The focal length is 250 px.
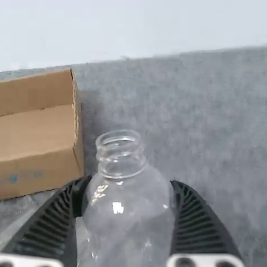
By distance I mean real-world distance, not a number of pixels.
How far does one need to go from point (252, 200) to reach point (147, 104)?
179 mm

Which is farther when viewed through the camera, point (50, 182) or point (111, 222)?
point (50, 182)

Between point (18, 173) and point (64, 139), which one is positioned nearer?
point (18, 173)

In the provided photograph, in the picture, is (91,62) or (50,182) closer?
(50,182)

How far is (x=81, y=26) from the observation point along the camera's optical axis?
42.0 centimetres

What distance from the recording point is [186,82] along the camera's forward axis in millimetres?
380

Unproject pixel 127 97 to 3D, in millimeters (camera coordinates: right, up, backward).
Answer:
(-8, 52, -364)

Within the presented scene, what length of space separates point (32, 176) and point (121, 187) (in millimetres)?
152

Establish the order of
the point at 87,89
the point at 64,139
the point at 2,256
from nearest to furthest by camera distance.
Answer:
the point at 2,256 < the point at 64,139 < the point at 87,89

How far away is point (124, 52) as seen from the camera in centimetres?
45.0

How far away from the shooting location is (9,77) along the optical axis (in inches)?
17.71

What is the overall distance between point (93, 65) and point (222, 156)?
289 mm

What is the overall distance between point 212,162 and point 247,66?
217 millimetres

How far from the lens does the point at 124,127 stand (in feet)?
1.028

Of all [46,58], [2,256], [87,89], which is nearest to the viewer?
[2,256]

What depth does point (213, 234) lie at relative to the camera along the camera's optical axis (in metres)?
0.085

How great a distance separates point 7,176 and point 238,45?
0.419 m

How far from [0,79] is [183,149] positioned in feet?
1.156

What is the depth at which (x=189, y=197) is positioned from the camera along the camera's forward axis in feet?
0.355

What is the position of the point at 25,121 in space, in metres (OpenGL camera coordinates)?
(-0.148, 0.016, -0.342)

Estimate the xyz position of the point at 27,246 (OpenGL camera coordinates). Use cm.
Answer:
(-3.3, -3.6, -7.9)

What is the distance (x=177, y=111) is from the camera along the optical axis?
32.9 centimetres

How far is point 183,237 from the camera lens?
0.088 metres
